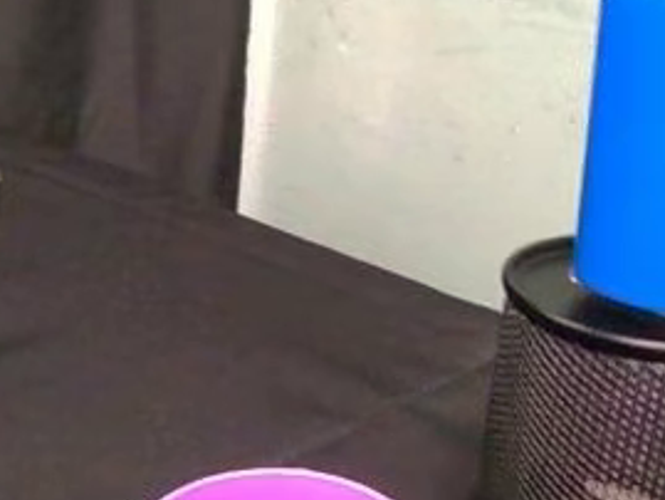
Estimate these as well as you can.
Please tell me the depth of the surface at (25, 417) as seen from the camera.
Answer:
Approximately 385 mm.
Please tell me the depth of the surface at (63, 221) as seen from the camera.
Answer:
Approximately 625 mm.
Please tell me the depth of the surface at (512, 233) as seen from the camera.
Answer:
Approximately 876 mm.
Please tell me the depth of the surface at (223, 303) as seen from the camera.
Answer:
Approximately 520 mm.
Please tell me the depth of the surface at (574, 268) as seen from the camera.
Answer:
Approximately 287 mm.
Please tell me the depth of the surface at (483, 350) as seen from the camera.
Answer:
Approximately 486 mm.
